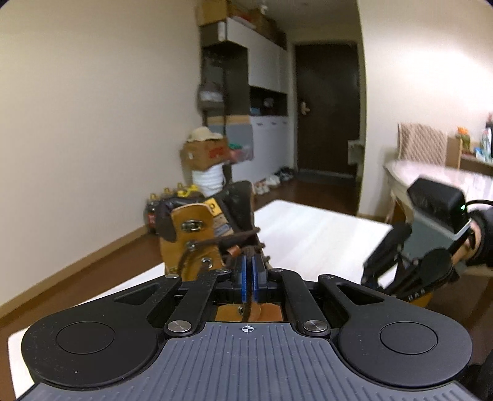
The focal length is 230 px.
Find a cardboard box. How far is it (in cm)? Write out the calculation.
Location: (204, 155)
Edge pixels: (205, 140), (208, 168)
Span in pixels = sqrt((208 - 205)**2 + (168 - 140)**2) = 28 px
True span ~ 25.5 cm
Distance from the camera = focal length * true span / span in pixels = 230 * 25.5 / 28 = 209.5 cm
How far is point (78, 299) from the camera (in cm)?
108.5
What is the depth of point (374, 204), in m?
1.883
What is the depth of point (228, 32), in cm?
182.4
